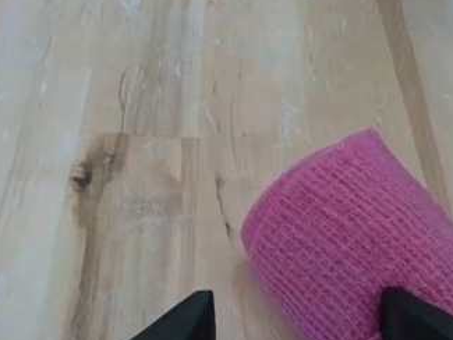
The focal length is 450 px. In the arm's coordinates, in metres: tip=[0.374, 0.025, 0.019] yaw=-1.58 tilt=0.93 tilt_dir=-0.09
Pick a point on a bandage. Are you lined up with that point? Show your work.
Bandage: pixel (372, 257)
Where the gripper would land, going straight down: (291, 335)
Error right in the picture ≈ 0.017 m
Error up in the picture ≈ 0.012 m
Picture right, in the arm's axes = (cos(yaw), sin(yaw)) = (cos(-1.58), sin(-1.58)) = (-0.009, -1.000)
Picture up, in the arm's axes = (-sin(yaw), cos(yaw)) = (1.000, -0.009)
Move = error right × picture right + error up × picture up = 0.017 × (-0.009, -1.000) + 0.012 × (1.000, -0.009) = (0.012, -0.017) m
New position = tip + move = (0.374, 0.025) + (0.012, -0.017) = (0.386, 0.008) m
Length of the move = √(0.012² + (-0.017)²) = 0.021 m
Lined up (within 0.02 m)? 0.021 ≥ 0.02, so no
